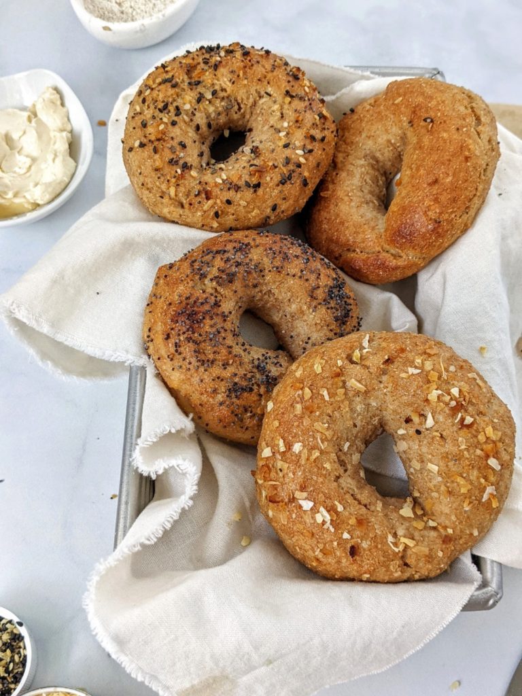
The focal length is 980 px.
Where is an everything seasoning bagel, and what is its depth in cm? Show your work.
Position in the image: (424, 440)
Opposite edges: (261, 510), (503, 405)
Apparent size = √((503 - 261)² + (510 - 405)²) = 264 px
Physical size ≈ 10.2 cm
Depth = focal length × physical size / apparent size = 980 × 10.2 / 264 = 37.9 cm
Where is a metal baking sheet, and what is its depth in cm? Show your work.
Position in the image: (143, 487)
Opposite edges: (114, 546), (444, 78)
Apparent size = √((444 - 114)² + (546 - 78)²) = 573 px
Physical size ≈ 23.9 cm
Depth = focal length × physical size / apparent size = 980 × 23.9 / 573 = 40.9 cm
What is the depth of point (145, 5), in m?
0.53
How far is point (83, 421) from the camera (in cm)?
48.3
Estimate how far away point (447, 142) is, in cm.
41.9
